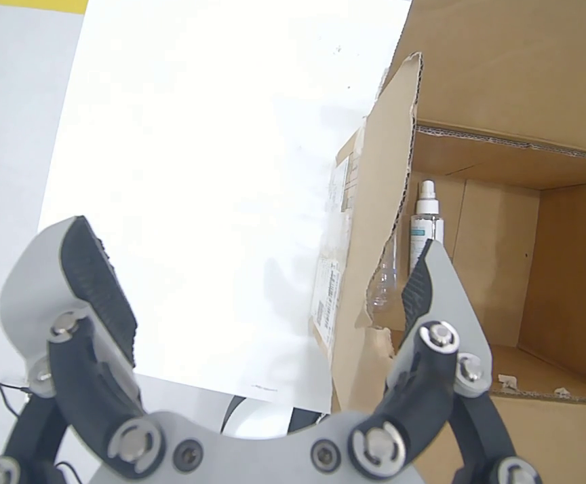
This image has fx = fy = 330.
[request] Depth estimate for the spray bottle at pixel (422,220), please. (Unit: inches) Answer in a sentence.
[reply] In this image, the depth of the spray bottle at pixel (422,220) is roughly 16.8 in.
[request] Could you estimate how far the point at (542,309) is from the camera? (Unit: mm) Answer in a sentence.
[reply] Seen from the camera, the point at (542,309) lies at a depth of 444 mm.
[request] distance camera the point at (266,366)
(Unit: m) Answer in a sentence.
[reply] Seen from the camera, the point at (266,366) lies at a depth of 0.456 m.
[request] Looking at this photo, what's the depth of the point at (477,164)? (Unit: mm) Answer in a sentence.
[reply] The estimated depth of the point at (477,164) from the camera is 385 mm.
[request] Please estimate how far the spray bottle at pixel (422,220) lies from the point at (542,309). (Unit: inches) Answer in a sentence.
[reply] The segment joining the spray bottle at pixel (422,220) and the point at (542,309) has a length of 7.9 in.
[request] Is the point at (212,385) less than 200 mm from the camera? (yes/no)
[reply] No.
